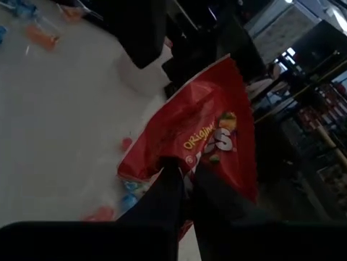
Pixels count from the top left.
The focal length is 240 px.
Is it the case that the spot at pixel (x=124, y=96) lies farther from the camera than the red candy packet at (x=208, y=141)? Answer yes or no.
yes
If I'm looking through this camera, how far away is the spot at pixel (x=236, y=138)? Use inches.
about 4.3 in
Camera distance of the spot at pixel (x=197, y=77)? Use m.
about 0.110 m
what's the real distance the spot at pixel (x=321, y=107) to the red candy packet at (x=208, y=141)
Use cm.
about 294.8 cm
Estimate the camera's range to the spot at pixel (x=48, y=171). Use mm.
about 258 mm
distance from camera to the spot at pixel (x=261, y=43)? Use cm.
about 485.2 cm
